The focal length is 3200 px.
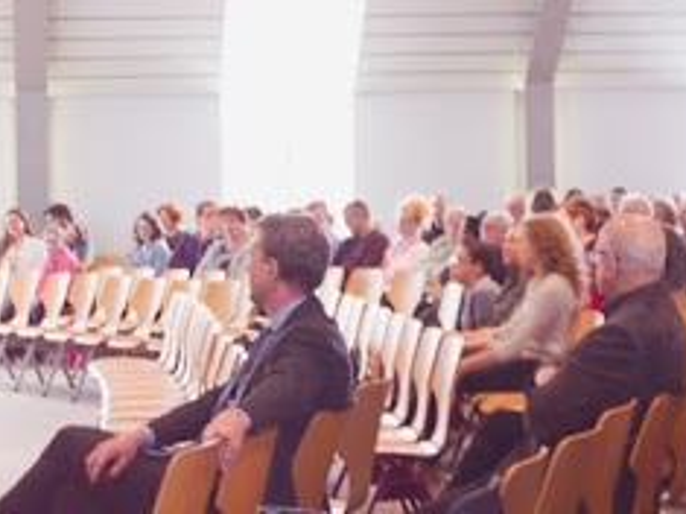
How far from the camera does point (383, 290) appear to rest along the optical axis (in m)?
14.0

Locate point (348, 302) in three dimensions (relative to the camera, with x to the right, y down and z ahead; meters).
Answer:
(0.02, 0.16, 11.35)

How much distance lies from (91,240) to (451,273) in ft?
30.0

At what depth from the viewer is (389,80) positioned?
21994 mm

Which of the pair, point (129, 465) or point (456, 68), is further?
point (456, 68)

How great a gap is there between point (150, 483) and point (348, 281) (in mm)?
8665

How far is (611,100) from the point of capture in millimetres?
22358

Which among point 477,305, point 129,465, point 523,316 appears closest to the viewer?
point 129,465

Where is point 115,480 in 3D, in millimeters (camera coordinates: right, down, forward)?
(-409, 402, 5795)

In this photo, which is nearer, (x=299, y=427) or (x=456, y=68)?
(x=299, y=427)

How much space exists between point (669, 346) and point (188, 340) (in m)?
4.35

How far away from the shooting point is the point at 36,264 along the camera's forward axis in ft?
59.1

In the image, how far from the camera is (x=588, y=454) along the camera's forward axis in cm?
520

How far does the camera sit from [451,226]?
1459 centimetres

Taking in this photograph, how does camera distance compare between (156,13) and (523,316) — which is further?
(156,13)

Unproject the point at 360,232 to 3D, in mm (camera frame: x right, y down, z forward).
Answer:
(88, -124, 15951)

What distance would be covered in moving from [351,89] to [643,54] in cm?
203

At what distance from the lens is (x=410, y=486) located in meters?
8.20

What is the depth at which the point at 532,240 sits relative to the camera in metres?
8.52

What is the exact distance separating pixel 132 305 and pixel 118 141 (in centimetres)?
716

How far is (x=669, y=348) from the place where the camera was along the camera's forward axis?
21.7 ft

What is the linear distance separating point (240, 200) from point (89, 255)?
58.7 inches

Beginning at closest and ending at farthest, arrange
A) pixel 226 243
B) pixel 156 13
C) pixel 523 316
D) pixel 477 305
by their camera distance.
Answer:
pixel 523 316, pixel 477 305, pixel 226 243, pixel 156 13
